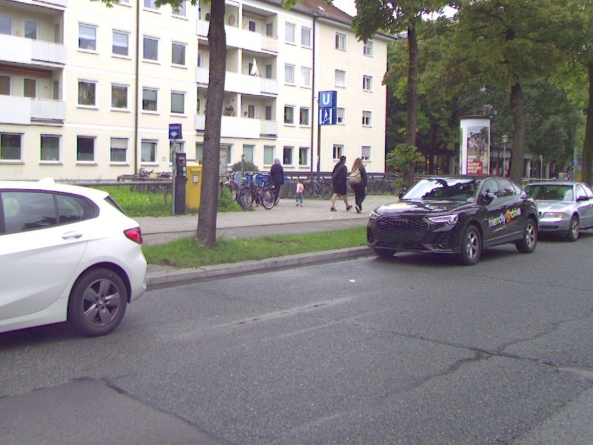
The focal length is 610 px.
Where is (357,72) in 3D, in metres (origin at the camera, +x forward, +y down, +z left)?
(51.92, -12.04, -4.98)

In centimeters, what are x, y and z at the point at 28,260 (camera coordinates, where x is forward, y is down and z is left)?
(502, 33, 230)

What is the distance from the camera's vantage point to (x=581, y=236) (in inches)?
635

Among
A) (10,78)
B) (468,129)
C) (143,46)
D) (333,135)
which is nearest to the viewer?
(10,78)

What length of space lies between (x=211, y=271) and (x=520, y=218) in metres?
6.66

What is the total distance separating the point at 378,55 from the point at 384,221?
45.1m

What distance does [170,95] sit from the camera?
3592cm

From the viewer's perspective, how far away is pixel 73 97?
30591mm

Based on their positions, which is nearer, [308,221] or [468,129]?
[308,221]

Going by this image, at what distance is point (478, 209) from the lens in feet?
37.5

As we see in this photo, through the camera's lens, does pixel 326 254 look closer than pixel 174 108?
Yes

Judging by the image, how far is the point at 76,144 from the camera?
31.1 meters

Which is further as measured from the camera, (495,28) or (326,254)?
(495,28)

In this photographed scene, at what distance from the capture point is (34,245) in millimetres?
5084

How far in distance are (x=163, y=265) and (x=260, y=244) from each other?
2.56 m

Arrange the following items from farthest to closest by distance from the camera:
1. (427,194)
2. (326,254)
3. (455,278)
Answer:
(427,194)
(326,254)
(455,278)

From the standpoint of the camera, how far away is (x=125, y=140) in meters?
33.7

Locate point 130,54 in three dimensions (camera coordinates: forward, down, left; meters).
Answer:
(33.41, -9.14, 9.38)

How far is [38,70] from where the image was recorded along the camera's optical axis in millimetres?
29876

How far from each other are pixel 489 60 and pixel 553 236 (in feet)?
18.4

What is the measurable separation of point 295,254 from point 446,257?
117 inches

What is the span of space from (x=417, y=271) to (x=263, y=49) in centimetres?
3449

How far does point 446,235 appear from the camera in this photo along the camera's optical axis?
11022 millimetres
